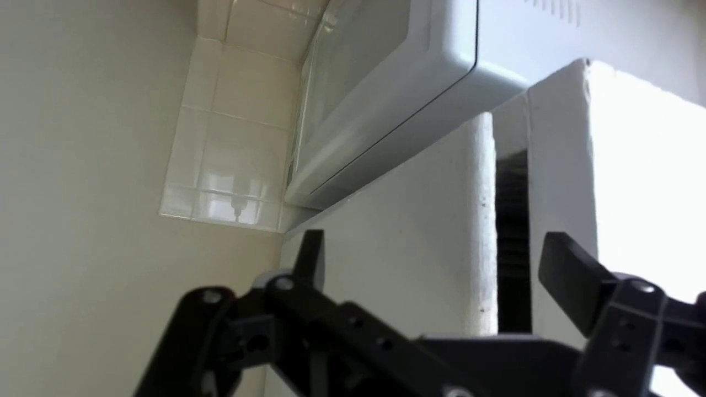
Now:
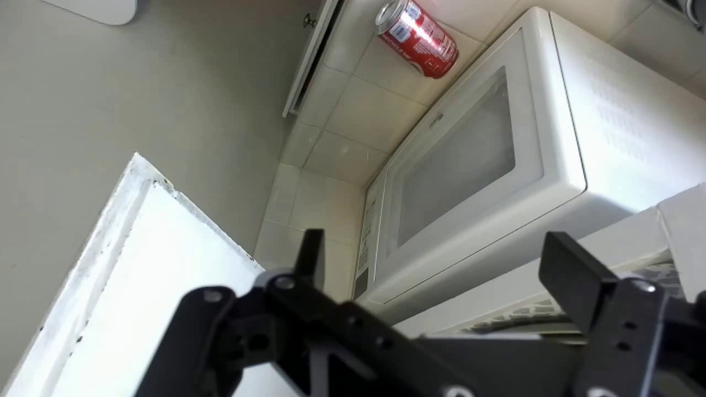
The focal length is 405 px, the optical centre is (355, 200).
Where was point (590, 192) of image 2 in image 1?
[479, 68]
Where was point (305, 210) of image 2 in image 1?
[232, 93]
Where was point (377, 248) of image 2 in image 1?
[303, 134]
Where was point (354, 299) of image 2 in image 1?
[287, 187]
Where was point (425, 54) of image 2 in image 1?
out of view
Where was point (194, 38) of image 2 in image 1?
out of view
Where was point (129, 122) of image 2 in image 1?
out of view
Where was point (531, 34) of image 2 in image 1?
out of view
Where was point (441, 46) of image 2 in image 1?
out of view
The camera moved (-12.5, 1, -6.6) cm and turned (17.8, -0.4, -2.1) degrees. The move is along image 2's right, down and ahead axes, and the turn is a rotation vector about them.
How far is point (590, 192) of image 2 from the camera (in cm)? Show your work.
In image 1: (479, 68)
Lens distortion: small
Without the rotation = (479, 68) rotated by (-17.8, 0.4, 2.1) degrees = (478, 202)
Disparity in x = 478 − 590 = -112 px
Pixels from centre = 478 − 355 = 123 px
Depth = (focal length × move right − pixels from centre × move ahead) / disparity = (405 × (-12.5) − 123 × (-6.6)) / (-112) = (-5062.5 − (-811.8)) / (-112) = -4250.7 / (-112) = 38.0 cm
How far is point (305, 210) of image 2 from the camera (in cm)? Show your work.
In image 1: (232, 93)
Lens distortion: small
Without the rotation = (232, 93) rotated by (-17.8, 0.4, 2.1) degrees = (241, 217)
Disparity in x = 241 − 305 = -64 px
Pixels from centre = 241 − 355 = -114 px
Depth = (focal length × move right − pixels from centre × move ahead) / disparity = (405 × (-12.5) − (-114) × (-6.6)) / (-64) = (-5062.5 − 752.4) / (-64) = -5814.9 / (-64) = 90.9 cm
